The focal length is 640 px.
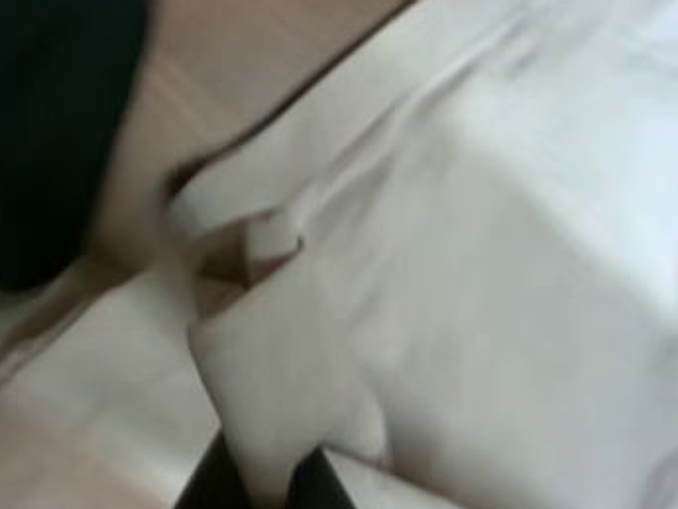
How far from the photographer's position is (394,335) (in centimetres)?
28.5

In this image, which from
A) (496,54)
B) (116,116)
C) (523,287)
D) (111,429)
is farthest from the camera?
(523,287)

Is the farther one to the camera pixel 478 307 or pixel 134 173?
pixel 478 307

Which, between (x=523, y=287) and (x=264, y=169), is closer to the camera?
(x=264, y=169)

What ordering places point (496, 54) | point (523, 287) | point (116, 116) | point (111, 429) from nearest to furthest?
point (116, 116) < point (111, 429) < point (496, 54) < point (523, 287)

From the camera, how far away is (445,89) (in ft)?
0.902

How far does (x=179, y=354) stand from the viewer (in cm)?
25.6

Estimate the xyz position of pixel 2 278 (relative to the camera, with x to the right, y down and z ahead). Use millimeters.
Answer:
(-122, 9, 220)

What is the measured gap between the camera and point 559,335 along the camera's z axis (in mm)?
311

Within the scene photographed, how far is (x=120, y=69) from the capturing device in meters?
0.223

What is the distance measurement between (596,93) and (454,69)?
0.232 feet

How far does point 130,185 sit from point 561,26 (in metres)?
0.198

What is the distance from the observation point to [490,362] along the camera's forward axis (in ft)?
0.991

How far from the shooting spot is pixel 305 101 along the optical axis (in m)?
0.256

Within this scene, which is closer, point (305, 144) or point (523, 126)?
point (305, 144)

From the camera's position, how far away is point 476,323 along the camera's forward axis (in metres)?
0.297

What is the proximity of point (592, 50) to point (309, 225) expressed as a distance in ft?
0.495

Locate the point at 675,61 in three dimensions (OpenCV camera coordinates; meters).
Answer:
(0.155, -0.090, 0.309)

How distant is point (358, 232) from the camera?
272mm

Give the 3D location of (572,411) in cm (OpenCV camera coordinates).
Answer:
(11.1, 7.5, 32.0)

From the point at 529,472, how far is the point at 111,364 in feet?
0.665

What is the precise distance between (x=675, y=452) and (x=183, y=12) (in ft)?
1.041

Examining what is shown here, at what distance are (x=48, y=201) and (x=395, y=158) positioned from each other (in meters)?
0.140
